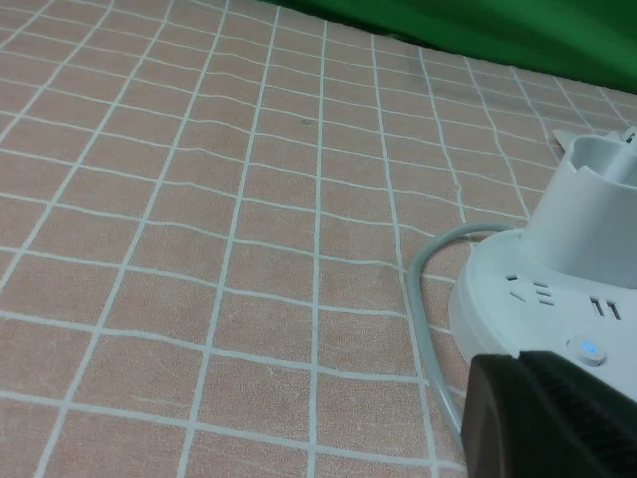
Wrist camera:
Judging by depth only, is the spot at pixel [38, 213] nearer to the viewer than the spot at pixel [111, 450]? Return JSON.

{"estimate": false}

Judging by depth only, is the spot at pixel [383, 190] nearer to the viewer than the spot at pixel [231, 430]? Return JSON.

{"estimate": false}

Judging by depth only, is the spot at pixel [183, 170] nearer to the viewer than the spot at pixel [350, 74]? Return JSON.

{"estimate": true}

Distance, the spot at pixel [111, 450] to the spot at pixel [231, 430]? (Unit: inches) Return JSON.

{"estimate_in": 1.9}

What's the z-distance of the spot at pixel [103, 192] from the camera? (Unit: inches) Return JSON.

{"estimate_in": 13.7}

how far is the spot at pixel [350, 74] from the spot at pixel [103, 192] in real life
(Unit: inches) Return JSON.

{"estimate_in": 10.9}

